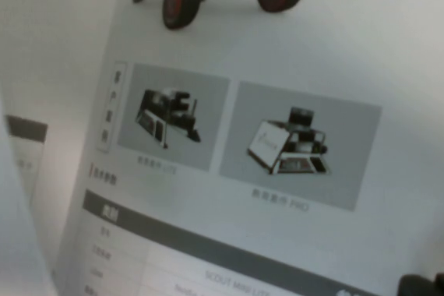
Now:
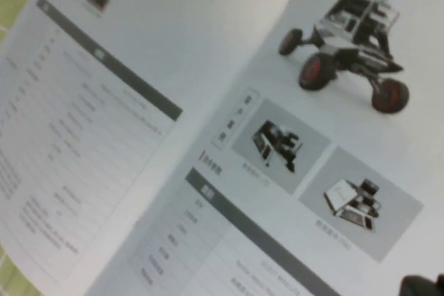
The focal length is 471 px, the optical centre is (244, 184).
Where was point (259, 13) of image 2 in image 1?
out of view
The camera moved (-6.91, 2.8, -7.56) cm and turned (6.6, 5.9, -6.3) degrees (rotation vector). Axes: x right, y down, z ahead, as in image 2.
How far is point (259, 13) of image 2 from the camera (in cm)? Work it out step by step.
In image 1: out of view, so can't triangulate
Depth by eye ≈ 25.9 cm
